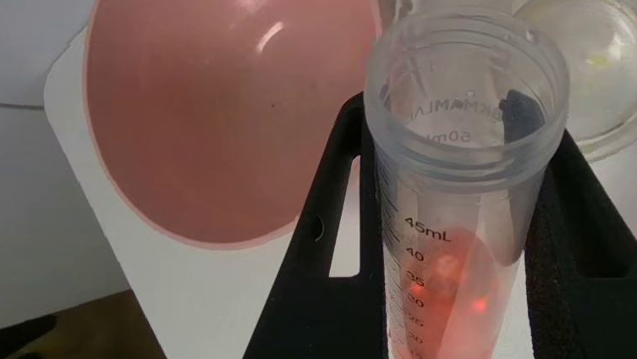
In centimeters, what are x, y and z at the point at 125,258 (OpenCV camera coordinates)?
(-12.0, 4.9, 37.3)

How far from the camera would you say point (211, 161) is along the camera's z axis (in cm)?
28.6

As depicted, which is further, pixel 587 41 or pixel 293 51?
pixel 293 51

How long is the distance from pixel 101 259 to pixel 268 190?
564 mm

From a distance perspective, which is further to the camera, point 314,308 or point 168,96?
point 168,96

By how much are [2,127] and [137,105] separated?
197mm

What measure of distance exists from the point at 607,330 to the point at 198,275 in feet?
0.982

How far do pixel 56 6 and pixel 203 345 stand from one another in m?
0.224

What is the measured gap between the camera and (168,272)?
356 millimetres

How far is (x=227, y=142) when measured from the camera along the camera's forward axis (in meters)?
0.295

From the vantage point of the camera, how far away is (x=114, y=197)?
1.230ft

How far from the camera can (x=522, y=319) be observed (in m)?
0.246

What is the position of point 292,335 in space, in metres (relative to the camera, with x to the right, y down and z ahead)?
(-0.003, 0.020, 0.074)

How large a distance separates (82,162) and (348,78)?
0.207 meters

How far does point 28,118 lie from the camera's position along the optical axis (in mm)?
428

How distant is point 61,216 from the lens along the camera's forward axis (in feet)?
1.948

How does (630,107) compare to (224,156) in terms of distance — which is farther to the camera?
(224,156)

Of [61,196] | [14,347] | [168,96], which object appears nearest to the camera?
[168,96]

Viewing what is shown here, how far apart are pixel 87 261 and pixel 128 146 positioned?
0.528 m

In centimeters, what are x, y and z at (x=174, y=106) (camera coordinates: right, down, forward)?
(-7.2, -3.8, 29.1)

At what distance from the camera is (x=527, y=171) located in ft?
0.291

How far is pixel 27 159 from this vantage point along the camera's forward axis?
1.550 ft

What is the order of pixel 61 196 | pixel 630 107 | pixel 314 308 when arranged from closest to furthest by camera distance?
pixel 314 308
pixel 630 107
pixel 61 196
